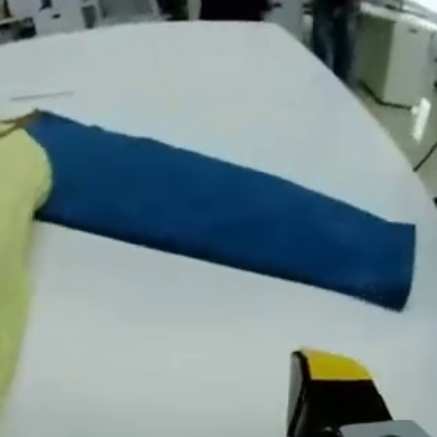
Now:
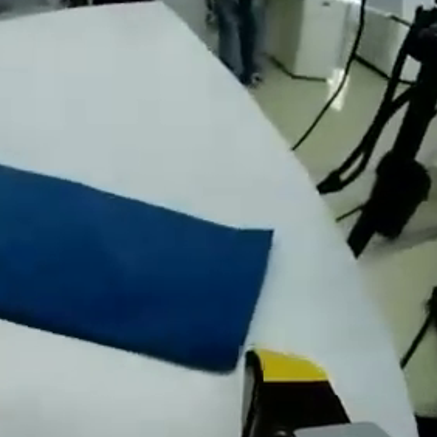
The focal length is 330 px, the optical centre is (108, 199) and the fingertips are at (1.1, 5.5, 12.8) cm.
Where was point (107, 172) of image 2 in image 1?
[271, 164]
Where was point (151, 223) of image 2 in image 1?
[319, 207]
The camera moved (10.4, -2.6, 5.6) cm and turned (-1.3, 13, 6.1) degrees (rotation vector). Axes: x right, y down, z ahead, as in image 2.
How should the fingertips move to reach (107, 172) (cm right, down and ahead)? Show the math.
In image 1: (271, 164)
Lens distortion: too large to triangulate
Depth ~ 23.6 cm
Right of the camera = (x - centre x) * depth / focal length = (107 - 108) * 23.6 / 330 = -0.1 cm
Down from the camera = (y - centre y) * depth / focal length = (172 - 199) * 23.6 / 330 = -1.9 cm
From the fingertips = (right, down, depth) - fingertips = (-0.1, -1.9, 23.6) - (1.1, 5.5, 12.8) = (-1.2, -7.4, 10.8) cm
Would closing now pinch that exact spot? no
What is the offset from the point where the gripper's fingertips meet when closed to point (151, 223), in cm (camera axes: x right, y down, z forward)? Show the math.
In image 1: (319, 207)
Lens distortion: too large to triangulate
Depth ~ 18.9 cm
Right of the camera = (x - centre x) * depth / focal length = (151 - 108) * 18.9 / 330 = 2.5 cm
Down from the camera = (y - centre y) * depth / focal length = (223 - 199) * 18.9 / 330 = 1.4 cm
From the fingertips = (right, down, depth) - fingertips = (2.5, 1.4, 18.9) - (1.1, 5.5, 12.8) = (1.4, -4.1, 6.1) cm
Would closing now pinch that exact spot? no
